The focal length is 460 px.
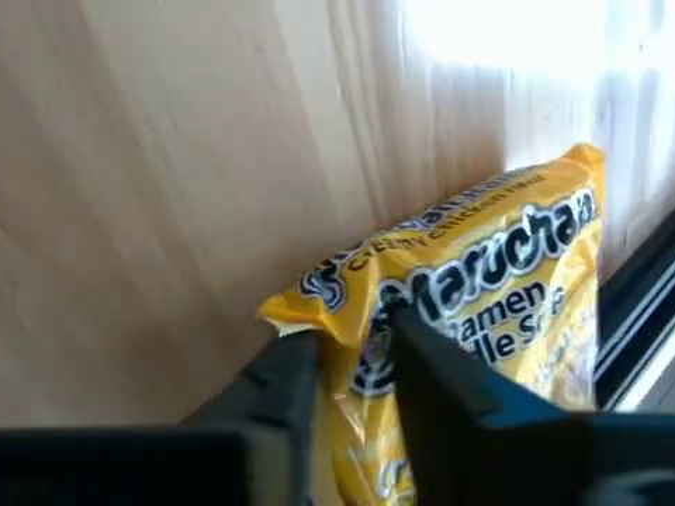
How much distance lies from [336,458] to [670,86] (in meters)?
0.23

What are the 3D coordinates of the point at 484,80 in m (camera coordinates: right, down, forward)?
(0.044, -0.051, 0.139)

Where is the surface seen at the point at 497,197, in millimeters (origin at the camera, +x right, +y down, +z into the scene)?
(39, -14, 116)

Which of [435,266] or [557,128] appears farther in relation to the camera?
[557,128]

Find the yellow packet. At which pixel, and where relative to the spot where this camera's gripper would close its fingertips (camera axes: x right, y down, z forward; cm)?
(471, 323), offset (2.7, -0.3, -0.4)

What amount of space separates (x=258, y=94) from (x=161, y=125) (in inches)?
0.86

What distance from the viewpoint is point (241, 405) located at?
0.06 meters

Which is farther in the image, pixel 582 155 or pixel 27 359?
pixel 582 155

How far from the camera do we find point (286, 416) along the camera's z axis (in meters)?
0.06

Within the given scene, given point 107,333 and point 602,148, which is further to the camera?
point 602,148

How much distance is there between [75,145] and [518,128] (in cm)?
13.4

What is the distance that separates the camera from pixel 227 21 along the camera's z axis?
0.286ft

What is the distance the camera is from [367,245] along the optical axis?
0.10m

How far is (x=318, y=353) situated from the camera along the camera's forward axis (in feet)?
0.29

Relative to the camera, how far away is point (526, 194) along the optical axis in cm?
11.7

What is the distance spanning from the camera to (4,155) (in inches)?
2.78

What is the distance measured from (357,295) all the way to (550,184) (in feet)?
0.22

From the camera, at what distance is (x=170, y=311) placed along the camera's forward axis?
0.10 m
